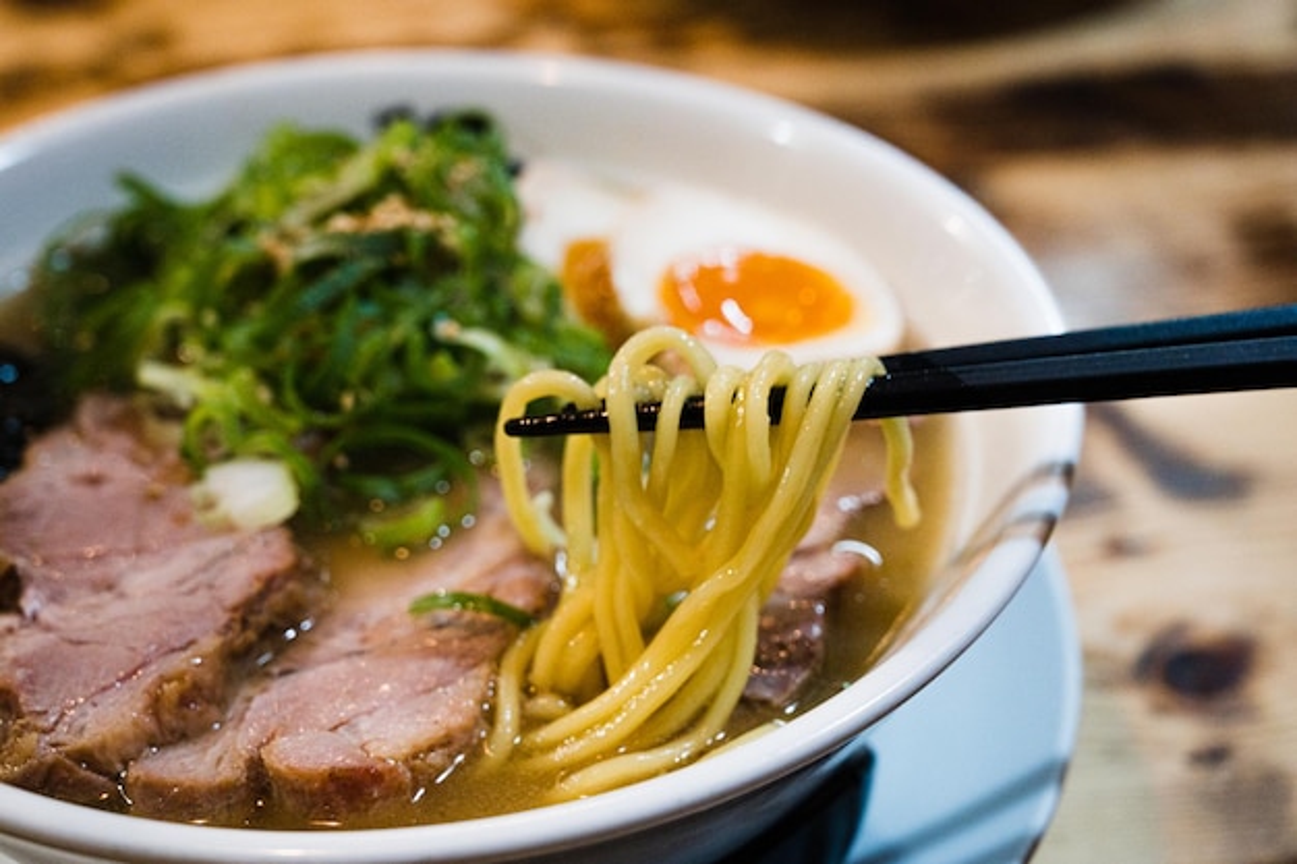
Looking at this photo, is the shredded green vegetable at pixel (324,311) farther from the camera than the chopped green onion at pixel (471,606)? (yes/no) Yes
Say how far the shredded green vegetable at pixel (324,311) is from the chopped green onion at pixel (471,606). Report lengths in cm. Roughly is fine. 7 cm
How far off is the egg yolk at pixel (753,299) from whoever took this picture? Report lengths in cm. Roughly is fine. 34 cm
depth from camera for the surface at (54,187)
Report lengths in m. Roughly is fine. 0.35 m
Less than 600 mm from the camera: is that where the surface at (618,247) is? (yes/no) Yes
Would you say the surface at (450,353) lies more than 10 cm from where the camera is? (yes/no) Yes
